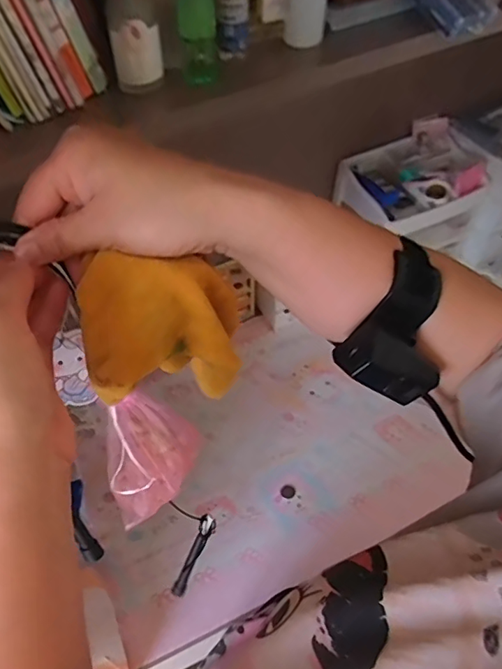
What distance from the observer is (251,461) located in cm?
82.9

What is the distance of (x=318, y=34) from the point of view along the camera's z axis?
23.99 inches

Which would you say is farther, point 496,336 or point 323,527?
point 323,527

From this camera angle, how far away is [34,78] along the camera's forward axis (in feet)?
1.59

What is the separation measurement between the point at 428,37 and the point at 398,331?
1.282 feet

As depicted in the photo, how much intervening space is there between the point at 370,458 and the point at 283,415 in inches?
6.40

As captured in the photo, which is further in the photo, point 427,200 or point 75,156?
point 427,200

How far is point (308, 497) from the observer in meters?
0.79

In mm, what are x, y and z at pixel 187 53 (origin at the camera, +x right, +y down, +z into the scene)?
(-61, -243, 534)

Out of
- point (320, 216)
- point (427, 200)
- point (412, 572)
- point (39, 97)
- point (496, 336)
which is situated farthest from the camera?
point (427, 200)

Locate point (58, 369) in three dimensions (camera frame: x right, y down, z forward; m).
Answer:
(-0.136, 0.027, 0.358)

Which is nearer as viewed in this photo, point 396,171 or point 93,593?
point 93,593

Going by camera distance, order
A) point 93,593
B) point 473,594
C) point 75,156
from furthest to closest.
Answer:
point 93,593, point 75,156, point 473,594

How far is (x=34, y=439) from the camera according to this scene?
225mm

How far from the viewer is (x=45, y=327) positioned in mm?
311

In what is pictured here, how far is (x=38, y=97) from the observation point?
49.4 centimetres

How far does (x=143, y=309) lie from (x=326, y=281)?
11.3 centimetres

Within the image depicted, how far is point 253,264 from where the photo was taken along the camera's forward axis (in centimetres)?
33.4

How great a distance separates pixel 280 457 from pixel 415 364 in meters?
0.53

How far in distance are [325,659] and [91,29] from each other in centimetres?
53.9

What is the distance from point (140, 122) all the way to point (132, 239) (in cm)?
29.6

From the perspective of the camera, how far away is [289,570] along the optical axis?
707 mm

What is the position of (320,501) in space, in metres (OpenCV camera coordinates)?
(0.108, 0.265, 0.782)
